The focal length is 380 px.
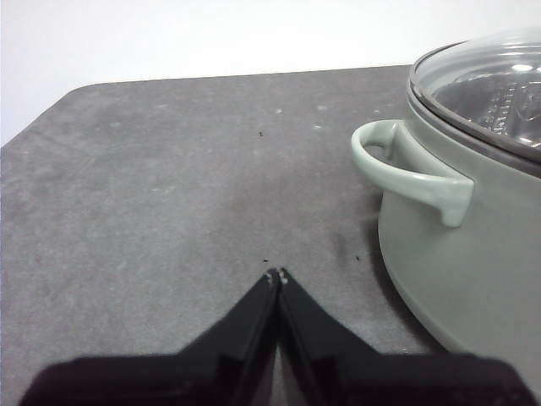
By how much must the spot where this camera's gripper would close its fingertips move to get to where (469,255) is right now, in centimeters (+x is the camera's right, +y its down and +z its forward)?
(8.9, -0.3, 4.6)

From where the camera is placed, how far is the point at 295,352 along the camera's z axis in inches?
3.51

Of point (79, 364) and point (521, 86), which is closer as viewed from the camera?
point (79, 364)

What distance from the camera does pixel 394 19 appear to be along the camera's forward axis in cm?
71.3

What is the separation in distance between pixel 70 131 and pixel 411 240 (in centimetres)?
50.7

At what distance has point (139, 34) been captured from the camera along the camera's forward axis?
700mm

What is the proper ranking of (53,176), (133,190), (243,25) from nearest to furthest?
(133,190) → (53,176) → (243,25)

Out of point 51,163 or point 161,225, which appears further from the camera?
point 51,163

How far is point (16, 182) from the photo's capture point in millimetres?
430

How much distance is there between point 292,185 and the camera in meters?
0.399

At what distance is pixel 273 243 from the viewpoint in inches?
12.74

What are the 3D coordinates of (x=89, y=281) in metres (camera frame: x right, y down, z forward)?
(-0.144, 0.060, 0.296)

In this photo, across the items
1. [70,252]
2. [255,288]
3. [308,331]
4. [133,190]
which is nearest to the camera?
[308,331]

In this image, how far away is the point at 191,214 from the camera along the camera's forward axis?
364 millimetres

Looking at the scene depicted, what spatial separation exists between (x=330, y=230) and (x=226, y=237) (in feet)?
0.298

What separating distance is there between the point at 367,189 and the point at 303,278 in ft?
0.458

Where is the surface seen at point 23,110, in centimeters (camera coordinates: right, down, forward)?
(-50.5, -18.6, 76.7)

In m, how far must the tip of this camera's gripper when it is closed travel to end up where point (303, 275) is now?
0.163

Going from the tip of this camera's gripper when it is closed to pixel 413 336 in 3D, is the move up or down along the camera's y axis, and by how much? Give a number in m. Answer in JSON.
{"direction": "down", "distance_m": 0.057}

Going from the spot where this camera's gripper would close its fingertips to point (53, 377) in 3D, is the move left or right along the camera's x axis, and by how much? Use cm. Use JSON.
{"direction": "left", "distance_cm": 3.1}

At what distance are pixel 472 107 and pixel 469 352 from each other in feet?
0.558

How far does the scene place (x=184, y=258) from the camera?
0.313m

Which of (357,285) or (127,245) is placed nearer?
(357,285)

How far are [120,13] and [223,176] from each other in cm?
45.5

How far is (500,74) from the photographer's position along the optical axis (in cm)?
27.7

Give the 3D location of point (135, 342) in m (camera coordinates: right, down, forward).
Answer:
(-0.091, 0.089, 0.249)

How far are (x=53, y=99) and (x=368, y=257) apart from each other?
726mm
